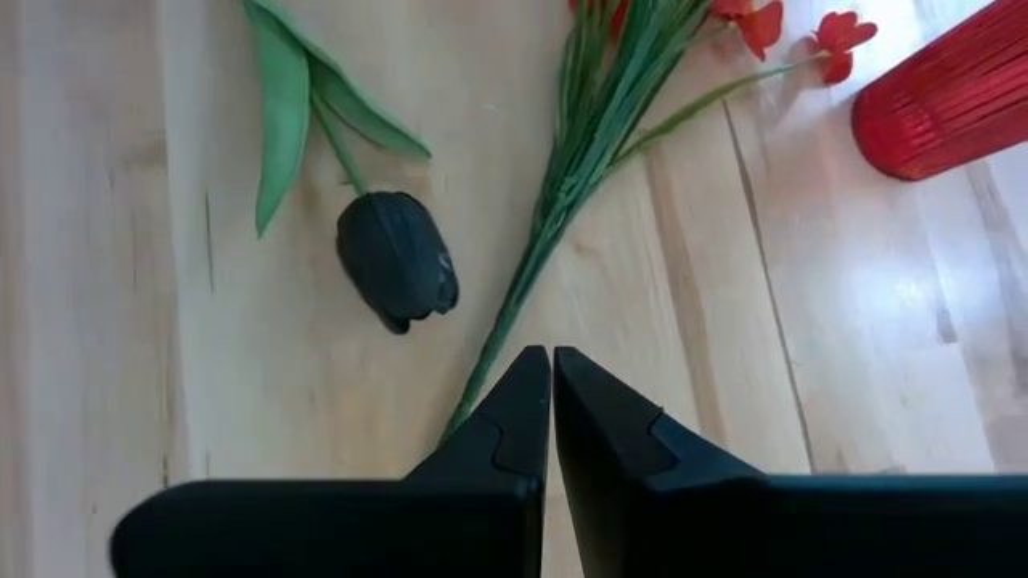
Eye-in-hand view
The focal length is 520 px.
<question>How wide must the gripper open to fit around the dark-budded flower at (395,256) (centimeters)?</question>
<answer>Approximately 3.1 cm.</answer>
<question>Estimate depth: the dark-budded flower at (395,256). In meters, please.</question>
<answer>Approximately 0.160 m.</answer>
